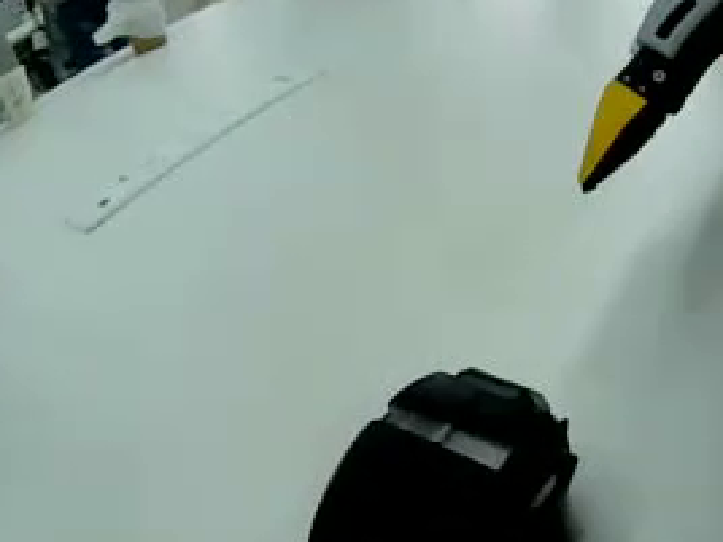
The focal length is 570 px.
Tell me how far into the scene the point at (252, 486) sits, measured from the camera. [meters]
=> 0.228
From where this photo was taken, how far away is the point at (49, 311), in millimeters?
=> 363
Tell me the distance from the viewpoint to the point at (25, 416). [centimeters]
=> 29.0
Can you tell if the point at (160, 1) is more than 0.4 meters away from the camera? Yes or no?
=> Yes
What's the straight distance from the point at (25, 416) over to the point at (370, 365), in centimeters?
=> 21.2
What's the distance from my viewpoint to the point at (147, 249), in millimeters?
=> 391
